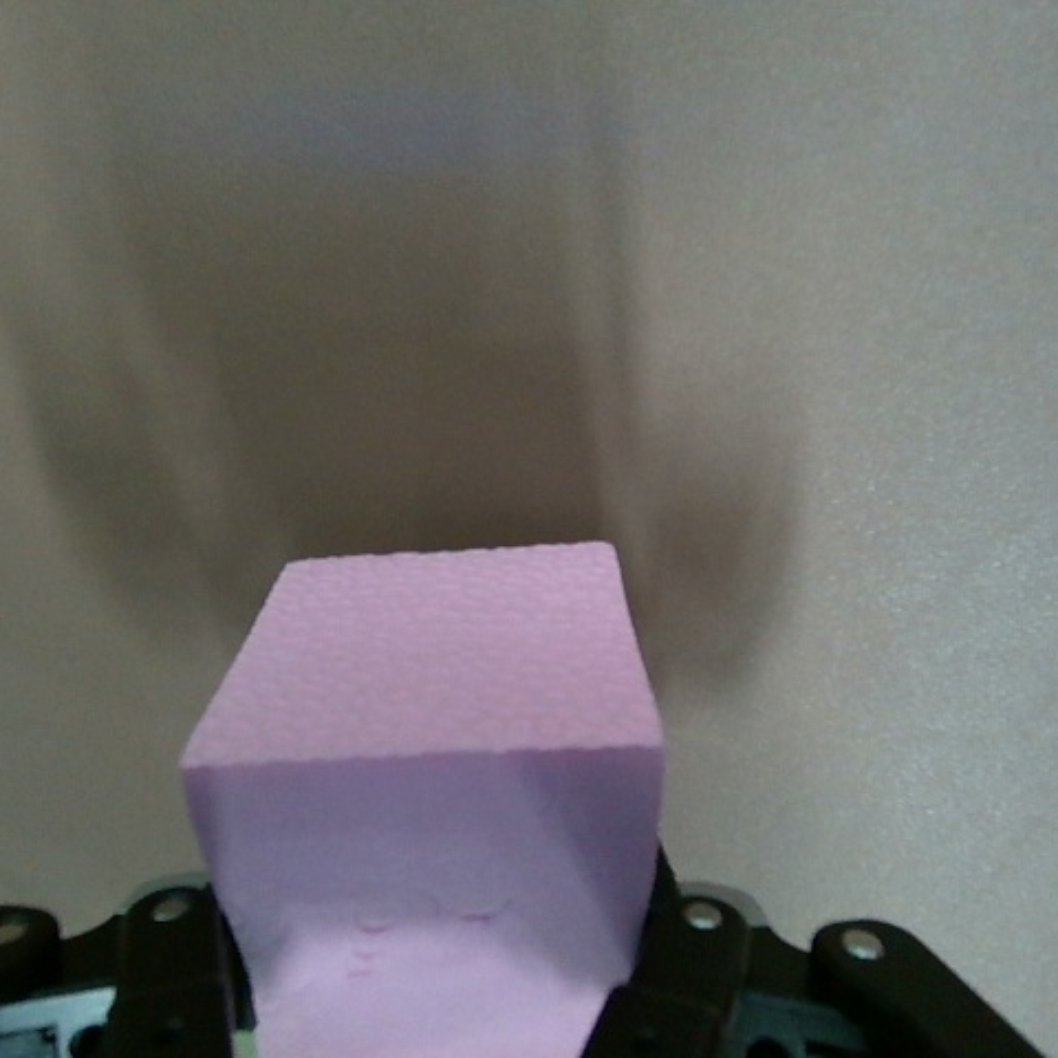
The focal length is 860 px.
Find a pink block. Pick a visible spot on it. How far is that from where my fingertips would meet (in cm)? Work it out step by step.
Where the fingertips would meet: pixel (460, 861), depth ≈ 16.4 cm
Pink block: pixel (426, 750), depth ≈ 10.2 cm
Forward = object depth − fingertip depth = 10.2 − 16.4 = -6.2 cm
Right of the fingertips ≈ 0.0 cm
Down from the fingertips ≈ -3.7 cm
Straight-line distance = √(forward² + right² + down²) = √((-6.2)² + 0.0² + (-3.7)²) = 7.2 cm
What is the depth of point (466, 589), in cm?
13.7
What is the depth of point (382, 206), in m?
0.15
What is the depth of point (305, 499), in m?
0.17
